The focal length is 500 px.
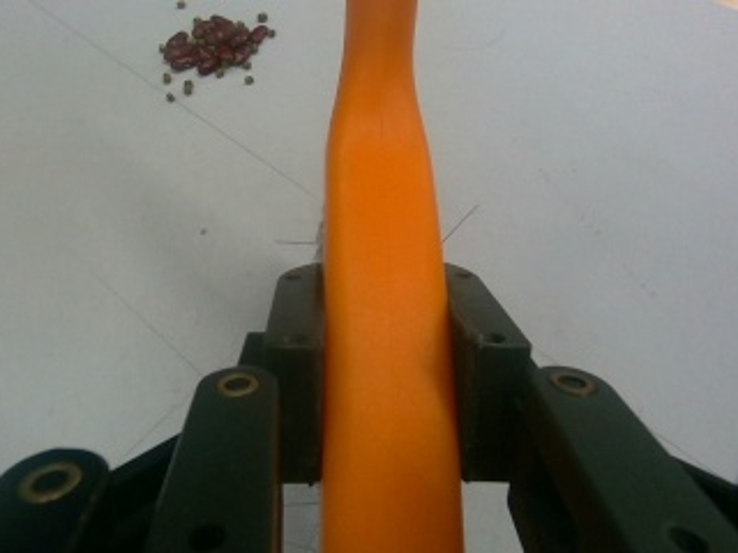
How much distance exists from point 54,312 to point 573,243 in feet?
0.728

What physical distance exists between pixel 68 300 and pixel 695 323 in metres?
0.256

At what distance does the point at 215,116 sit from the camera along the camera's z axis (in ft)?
0.825

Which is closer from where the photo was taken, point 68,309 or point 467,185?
point 68,309

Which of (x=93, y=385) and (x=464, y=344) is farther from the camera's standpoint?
(x=93, y=385)

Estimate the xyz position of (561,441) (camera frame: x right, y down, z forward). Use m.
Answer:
(0.023, 0.020, 0.062)

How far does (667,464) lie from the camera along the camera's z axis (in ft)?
0.192

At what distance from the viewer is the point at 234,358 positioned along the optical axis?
188 millimetres

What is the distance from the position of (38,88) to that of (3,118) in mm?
25

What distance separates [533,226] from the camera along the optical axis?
23.5 centimetres

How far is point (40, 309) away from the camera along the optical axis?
188 mm

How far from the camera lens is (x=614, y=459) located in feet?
0.193

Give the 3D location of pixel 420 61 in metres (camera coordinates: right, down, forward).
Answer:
(0.029, -0.123, 0.288)

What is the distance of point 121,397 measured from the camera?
0.175 metres

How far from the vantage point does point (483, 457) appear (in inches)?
3.12

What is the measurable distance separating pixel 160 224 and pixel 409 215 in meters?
0.152

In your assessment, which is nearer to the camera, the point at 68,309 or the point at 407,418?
the point at 407,418
